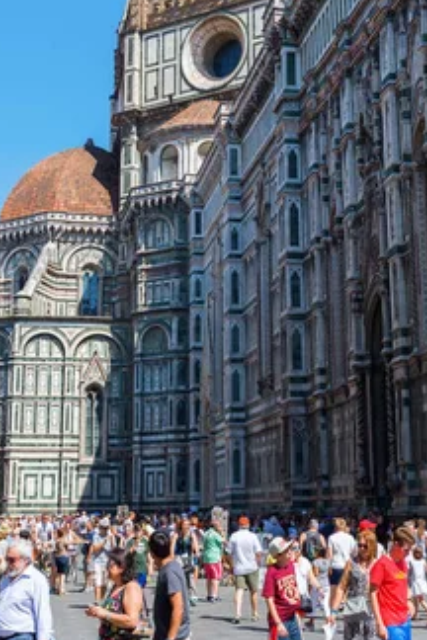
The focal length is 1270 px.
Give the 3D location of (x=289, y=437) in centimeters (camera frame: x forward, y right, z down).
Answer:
(5048, 299, 459)

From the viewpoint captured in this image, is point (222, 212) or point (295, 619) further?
point (222, 212)

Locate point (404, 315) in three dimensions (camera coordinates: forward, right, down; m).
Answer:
(37.05, 5.55, -0.14)

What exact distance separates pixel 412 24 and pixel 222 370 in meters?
32.9

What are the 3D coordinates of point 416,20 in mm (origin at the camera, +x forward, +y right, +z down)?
(36247, 5872, -8665)

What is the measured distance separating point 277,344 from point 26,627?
145ft

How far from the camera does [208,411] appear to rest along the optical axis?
71.8 meters

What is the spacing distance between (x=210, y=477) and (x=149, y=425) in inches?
338

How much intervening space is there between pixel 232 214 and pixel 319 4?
56.5ft

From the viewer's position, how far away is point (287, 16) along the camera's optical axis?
175 ft

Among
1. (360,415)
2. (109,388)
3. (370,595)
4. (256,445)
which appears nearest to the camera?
(370,595)

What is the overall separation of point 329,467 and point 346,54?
15037 millimetres

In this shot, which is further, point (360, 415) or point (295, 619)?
point (360, 415)

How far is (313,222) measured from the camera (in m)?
49.4

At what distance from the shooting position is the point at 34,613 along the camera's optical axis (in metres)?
10.7

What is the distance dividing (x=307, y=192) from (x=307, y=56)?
230 inches

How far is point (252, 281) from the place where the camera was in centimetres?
6221

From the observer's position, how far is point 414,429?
118ft

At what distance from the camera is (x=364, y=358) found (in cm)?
4192

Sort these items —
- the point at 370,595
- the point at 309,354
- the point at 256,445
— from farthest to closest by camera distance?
the point at 256,445
the point at 309,354
the point at 370,595

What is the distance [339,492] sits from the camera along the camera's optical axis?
45.3m

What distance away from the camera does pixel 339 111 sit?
4607 cm

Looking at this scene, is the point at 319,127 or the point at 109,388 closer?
the point at 319,127
